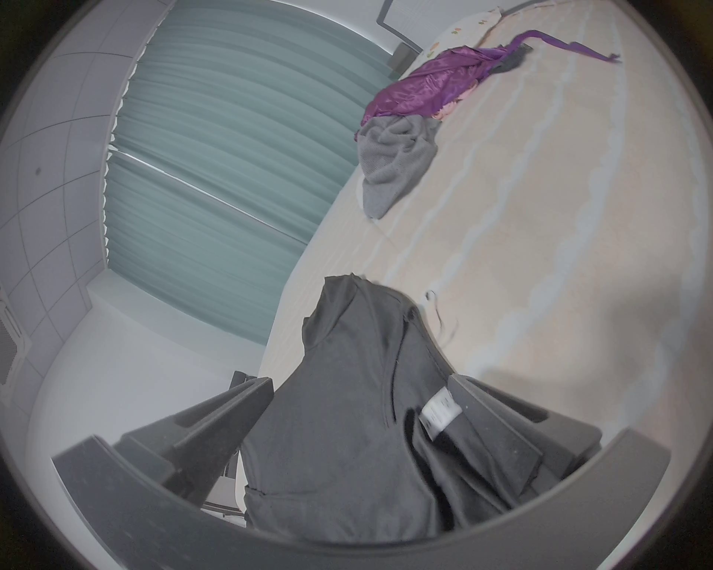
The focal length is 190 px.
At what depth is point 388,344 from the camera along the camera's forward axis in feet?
0.583

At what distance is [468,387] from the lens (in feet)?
0.227

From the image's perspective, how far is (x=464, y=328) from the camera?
12.4cm

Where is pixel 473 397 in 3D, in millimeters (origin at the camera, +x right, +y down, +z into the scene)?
(47, 45, 63)

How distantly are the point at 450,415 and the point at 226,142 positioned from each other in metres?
1.888

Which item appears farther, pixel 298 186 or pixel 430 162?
pixel 298 186

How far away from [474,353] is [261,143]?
68.52 inches

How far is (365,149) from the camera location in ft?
0.976

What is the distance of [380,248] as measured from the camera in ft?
0.956

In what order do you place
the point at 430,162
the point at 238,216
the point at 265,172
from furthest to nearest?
the point at 238,216
the point at 265,172
the point at 430,162

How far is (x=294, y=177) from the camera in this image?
53.98 inches

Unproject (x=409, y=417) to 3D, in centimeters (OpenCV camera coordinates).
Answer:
(3.7, 9.2, 11.6)

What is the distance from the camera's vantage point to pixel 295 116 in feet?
3.622

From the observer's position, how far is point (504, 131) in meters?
0.144

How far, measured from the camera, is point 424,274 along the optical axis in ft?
0.605

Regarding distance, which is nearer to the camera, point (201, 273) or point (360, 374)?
point (360, 374)

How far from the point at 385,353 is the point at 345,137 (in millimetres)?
1607

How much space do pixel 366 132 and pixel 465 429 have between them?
430 mm

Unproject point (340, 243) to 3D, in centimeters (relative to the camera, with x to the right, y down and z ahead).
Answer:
(-4.3, -11.6, 52.8)

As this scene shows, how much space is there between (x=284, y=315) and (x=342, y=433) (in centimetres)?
78.4

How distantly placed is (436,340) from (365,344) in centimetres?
9.2

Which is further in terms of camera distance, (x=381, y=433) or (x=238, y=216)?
(x=238, y=216)

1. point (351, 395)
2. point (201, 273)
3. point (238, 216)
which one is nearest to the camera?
point (351, 395)
